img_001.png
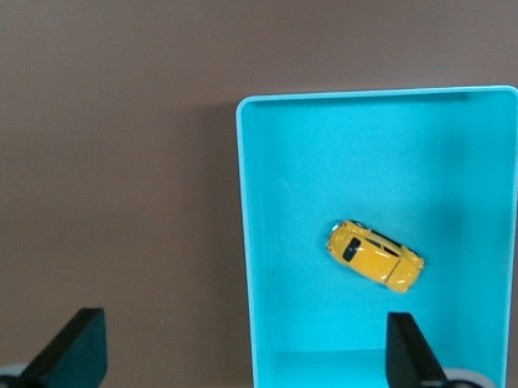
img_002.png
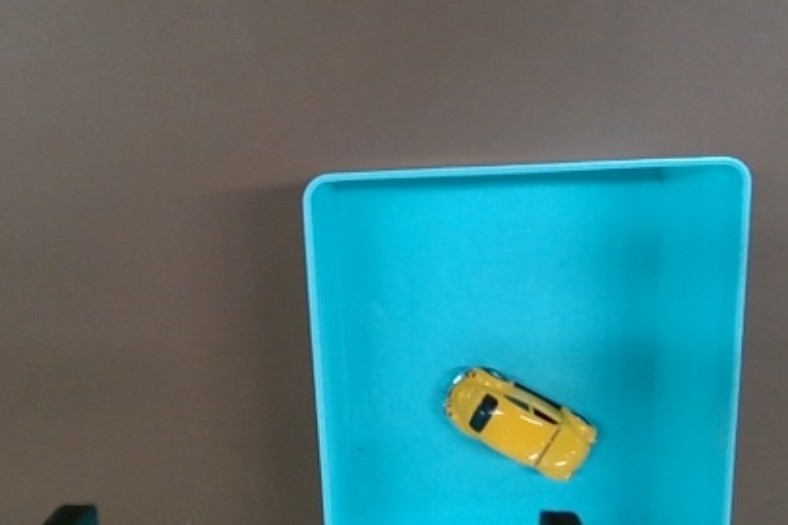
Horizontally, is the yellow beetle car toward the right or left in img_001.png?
Right
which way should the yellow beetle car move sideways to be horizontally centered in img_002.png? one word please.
Left
